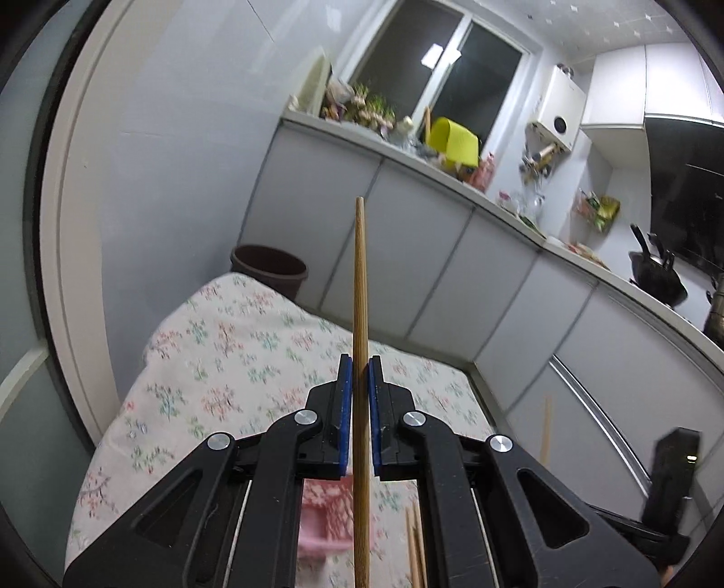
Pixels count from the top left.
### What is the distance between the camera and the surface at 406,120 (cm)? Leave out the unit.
134.9

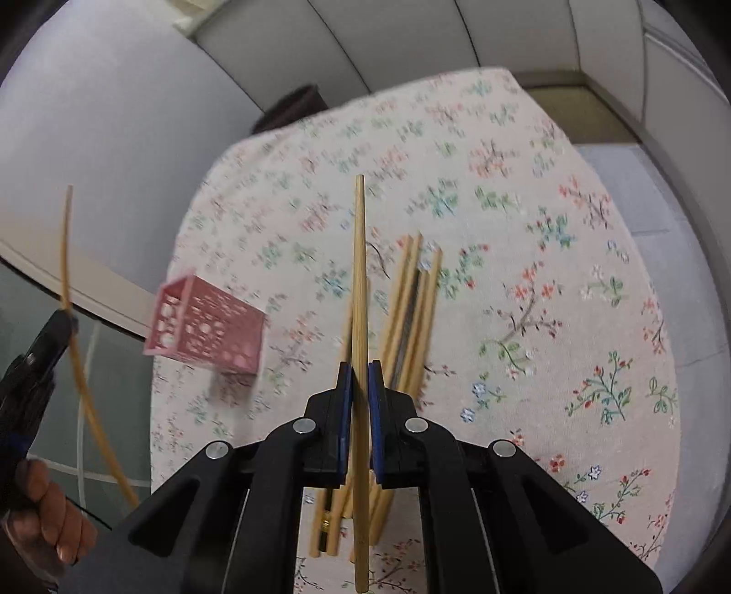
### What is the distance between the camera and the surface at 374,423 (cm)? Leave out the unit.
8.3

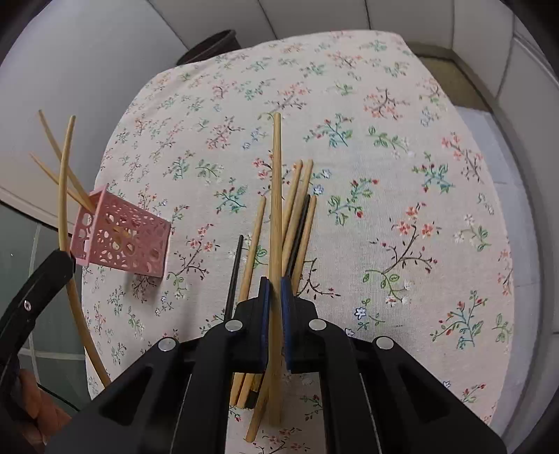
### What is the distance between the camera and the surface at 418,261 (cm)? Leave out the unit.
13.8

